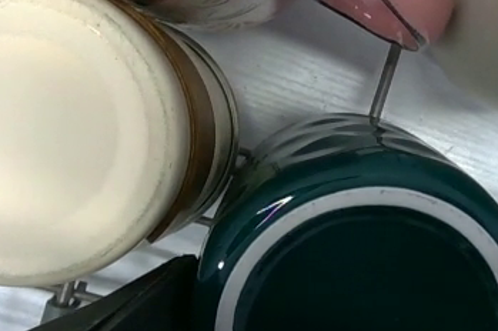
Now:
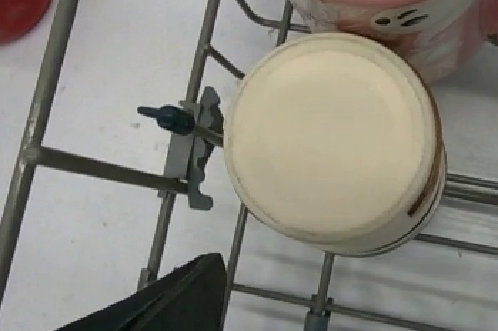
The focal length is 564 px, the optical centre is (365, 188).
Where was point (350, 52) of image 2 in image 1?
[60, 13]
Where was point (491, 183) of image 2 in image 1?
hidden
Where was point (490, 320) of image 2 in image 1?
hidden
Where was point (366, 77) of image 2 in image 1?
[82, 57]
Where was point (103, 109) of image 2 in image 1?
out of view
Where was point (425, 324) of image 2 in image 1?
hidden
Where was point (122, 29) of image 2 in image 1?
out of view
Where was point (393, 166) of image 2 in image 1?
[113, 192]
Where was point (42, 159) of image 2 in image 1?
out of view
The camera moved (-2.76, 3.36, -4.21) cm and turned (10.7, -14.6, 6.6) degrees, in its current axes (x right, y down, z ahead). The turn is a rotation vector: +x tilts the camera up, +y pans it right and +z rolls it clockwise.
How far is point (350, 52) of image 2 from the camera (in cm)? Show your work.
Same point in image 1: (60, 13)
Lens distortion: small
Without the rotation = (60, 13) rotated by (-10.7, 14.6, -6.6) degrees = (223, 158)
Disparity in x = 223 − 350 = -127 px
Pixels from centre = 223 − 365 = -142 px
Depth = (focal length × move right − pixels from centre × move ahead) / disparity = (564 × (-2.76) − (-142) × (-4.21)) / (-127) = (-1556.64 − 597.82) / (-127) = -2154.46 / (-127) = 17.0 cm
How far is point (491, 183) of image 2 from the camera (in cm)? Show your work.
Same point in image 1: hidden, so can't triangulate
Depth ≈ 27.9 cm
